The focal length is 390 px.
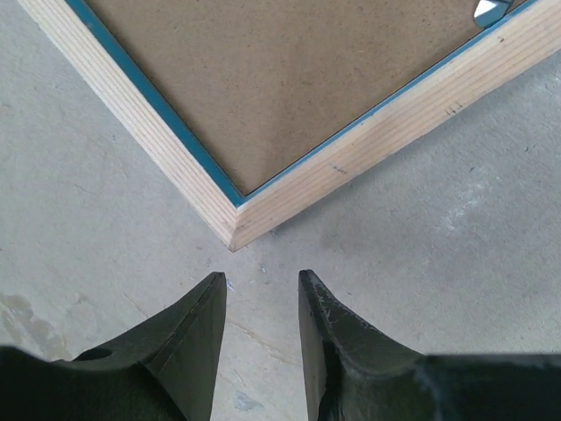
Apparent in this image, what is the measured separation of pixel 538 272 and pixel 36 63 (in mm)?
220

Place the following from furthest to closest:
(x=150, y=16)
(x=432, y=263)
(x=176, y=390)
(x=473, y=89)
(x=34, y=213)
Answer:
(x=34, y=213) → (x=432, y=263) → (x=150, y=16) → (x=473, y=89) → (x=176, y=390)

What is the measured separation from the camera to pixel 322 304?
0.344ft

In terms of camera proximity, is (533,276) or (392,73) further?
(533,276)

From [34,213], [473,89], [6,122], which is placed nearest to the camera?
[473,89]

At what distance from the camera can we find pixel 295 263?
172 millimetres

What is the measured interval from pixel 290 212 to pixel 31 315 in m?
0.198

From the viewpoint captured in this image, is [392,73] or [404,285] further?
[404,285]

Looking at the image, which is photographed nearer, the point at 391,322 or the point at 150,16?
the point at 150,16

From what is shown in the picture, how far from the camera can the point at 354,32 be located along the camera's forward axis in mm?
119

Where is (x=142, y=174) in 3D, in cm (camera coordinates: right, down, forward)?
(-6.2, -1.6, 17.3)

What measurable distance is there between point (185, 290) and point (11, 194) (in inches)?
4.11

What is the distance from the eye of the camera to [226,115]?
0.466ft

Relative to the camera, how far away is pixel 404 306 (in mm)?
167

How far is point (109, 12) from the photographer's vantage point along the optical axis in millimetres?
137

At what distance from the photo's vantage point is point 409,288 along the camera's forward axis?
0.531 feet

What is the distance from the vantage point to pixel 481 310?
0.517 ft

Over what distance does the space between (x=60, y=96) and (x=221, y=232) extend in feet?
0.308

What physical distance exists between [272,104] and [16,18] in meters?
0.114

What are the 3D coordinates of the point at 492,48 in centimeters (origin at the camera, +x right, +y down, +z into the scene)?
(5.8, -4.4, 10.3)

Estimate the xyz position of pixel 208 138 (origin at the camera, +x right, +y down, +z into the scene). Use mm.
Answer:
(-28, -27, 148)

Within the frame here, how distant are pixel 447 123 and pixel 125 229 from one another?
0.151 m

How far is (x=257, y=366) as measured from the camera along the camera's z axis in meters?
0.207
